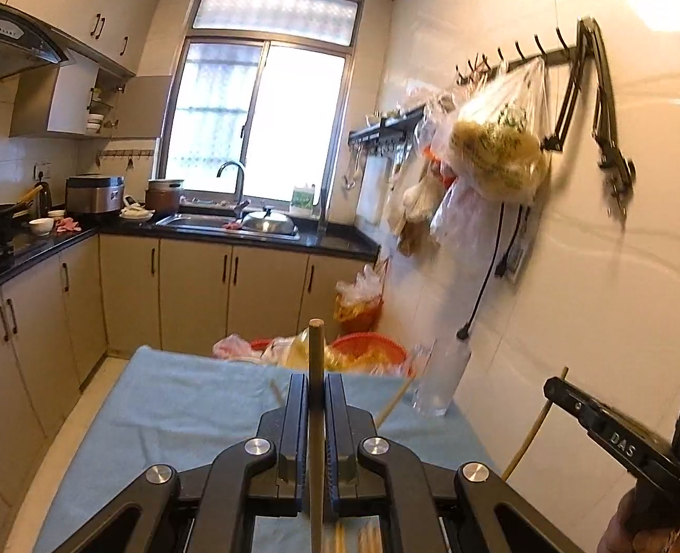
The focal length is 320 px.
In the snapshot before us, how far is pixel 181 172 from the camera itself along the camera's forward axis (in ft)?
6.16

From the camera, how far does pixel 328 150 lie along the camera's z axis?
6.615 feet

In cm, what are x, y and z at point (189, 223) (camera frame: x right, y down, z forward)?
(-79.0, -29.3, 154.8)

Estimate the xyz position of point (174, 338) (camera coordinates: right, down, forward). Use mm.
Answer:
(-887, 324, 1533)

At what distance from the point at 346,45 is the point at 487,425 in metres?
2.32

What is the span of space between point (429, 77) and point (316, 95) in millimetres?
961

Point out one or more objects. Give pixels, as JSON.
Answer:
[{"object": "matt wooden chopstick", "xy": [316, 422]}]

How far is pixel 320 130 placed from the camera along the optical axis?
1983mm

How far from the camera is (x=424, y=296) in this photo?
111.6 centimetres

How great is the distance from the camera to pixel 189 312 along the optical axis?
4.933 ft

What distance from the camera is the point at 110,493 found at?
26.2 centimetres

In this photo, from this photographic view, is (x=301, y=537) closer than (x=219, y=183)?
Yes

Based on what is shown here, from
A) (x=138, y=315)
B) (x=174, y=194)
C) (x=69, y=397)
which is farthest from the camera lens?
(x=174, y=194)

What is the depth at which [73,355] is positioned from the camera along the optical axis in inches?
42.09

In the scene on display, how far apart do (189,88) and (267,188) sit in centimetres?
93.2

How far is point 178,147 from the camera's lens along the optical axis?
183.2 centimetres

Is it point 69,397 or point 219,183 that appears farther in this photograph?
point 219,183

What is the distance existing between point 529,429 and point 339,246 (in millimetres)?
1252
